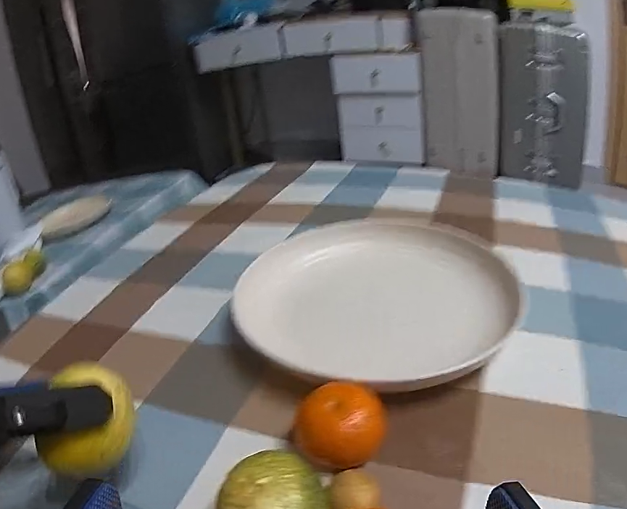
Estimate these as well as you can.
### What is the depth value of the cream plate near (376, 305)?
Somewhere near 308 millimeters.

### The side table near (108, 204) is how far from the camera?
896 millimeters, roughly.

### Give the depth of the surface at (395, 399) relative to the camera.
The depth is 231 millimeters.

### Relative to the camera, is the surface at (319, 269) nearer than the surface at (591, 57)?
yep

